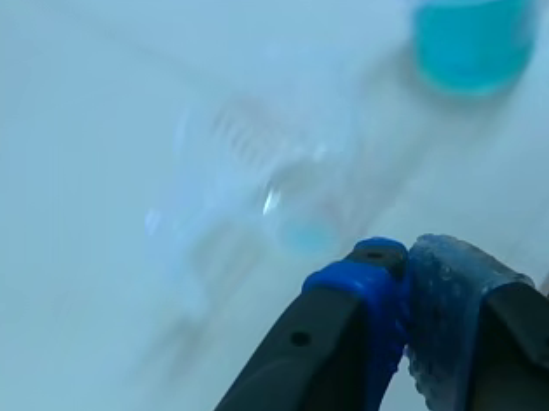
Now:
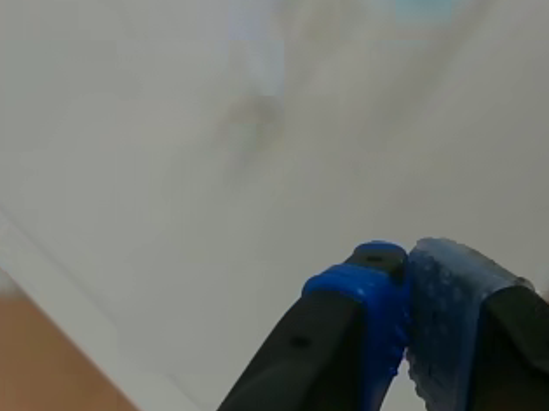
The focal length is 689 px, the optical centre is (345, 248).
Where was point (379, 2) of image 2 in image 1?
[273, 248]
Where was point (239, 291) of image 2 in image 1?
out of view
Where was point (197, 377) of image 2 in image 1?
out of view
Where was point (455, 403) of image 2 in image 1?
on the gripper
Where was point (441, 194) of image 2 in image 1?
out of view
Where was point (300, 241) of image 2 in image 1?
out of view
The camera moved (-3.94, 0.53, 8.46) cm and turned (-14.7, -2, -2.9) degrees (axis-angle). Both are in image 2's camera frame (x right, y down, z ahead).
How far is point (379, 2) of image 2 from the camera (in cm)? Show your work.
Same point in image 1: (273, 248)
Lens distortion: small
With the camera's turn undone = (273, 248) rotated by (14.7, 2, 2.9) degrees = (300, 64)
Parallax in x = 300 − 379 = -79 px
Pixels from centre = 300 − 345 = -45 px
Depth = (focal length × move right − pixels from centre × move ahead) ÷ parallax = (689 × (-3.94) − (-45) × 8.46) ÷ (-79) = (-2714.66 − (-380.7)) ÷ (-79) = -2333.96 ÷ (-79) = 29.5 cm
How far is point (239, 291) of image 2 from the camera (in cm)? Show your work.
Same point in image 1: out of view, so can't triangulate
Depth by eye ≈ 28.4 cm
